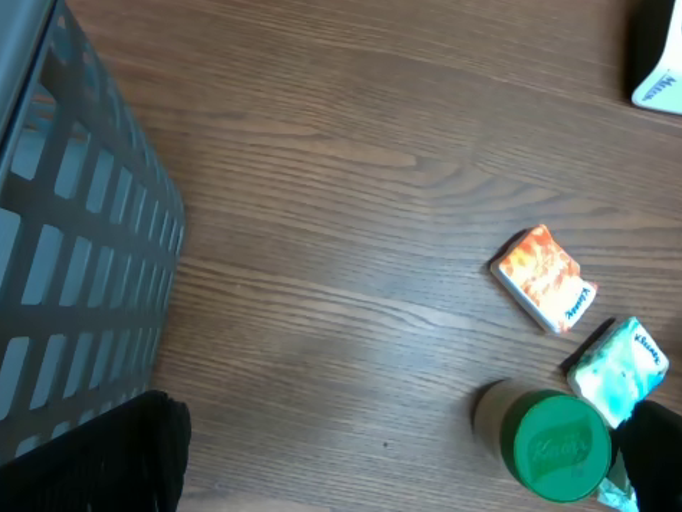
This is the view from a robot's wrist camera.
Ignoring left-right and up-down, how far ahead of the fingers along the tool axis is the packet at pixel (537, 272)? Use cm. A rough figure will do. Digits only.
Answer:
25
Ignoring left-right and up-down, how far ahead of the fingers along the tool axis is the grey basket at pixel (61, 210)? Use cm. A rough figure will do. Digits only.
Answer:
7
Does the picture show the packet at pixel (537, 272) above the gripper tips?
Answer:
yes
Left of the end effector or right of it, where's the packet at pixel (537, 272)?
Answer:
right
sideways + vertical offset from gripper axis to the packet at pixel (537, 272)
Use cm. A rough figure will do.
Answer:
right 11, down 10
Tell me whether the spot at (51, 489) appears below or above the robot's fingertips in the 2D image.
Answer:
below
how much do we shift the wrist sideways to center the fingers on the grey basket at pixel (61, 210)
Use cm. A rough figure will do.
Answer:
left 11
